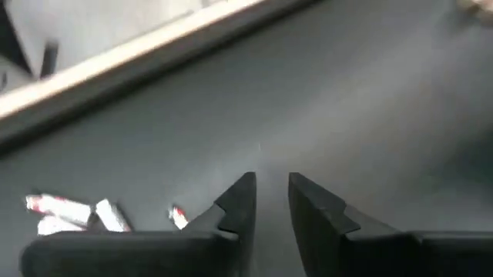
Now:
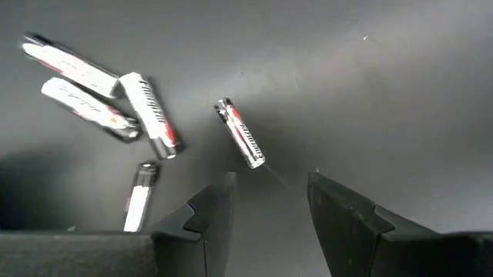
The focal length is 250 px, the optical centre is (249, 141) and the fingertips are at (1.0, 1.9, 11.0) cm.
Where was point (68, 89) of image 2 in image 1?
[57, 226]
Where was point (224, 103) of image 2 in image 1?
[171, 208]
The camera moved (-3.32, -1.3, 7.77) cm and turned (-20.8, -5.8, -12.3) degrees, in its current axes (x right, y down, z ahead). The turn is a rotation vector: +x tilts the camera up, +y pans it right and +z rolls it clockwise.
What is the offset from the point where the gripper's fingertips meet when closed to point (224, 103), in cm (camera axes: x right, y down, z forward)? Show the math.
Same point in image 1: (171, 208)
Lens distortion: small
With the camera's turn undone = (171, 208) rotated by (20.8, 5.8, 12.3) degrees = (197, 101)
Parallax in x = 197 − 224 = -27 px
Pixels from centre = 197 − 249 = -52 px
Depth = (focal length × move right − pixels from centre × move ahead) ÷ parallax = (250 × (-3.32) − (-52) × 7.77) ÷ (-27) = (-830 − (-404.04)) ÷ (-27) = -425.96 ÷ (-27) = 15.8 cm
Right of the camera = (x − centre x) × depth ÷ focal length = (224 − 249) × 15.8 ÷ 250 = -1.6 cm
Down from the camera = (y − centre y) × depth ÷ focal length = (103 − 141) × 15.8 ÷ 250 = -2.4 cm
Offset = (right, down, depth) − fingertips = (-1.6, -2.4, 15.8) − (1.0, 1.9, 11.0) = (-2.6, -4.3, 4.8) cm
Between the fingers? no
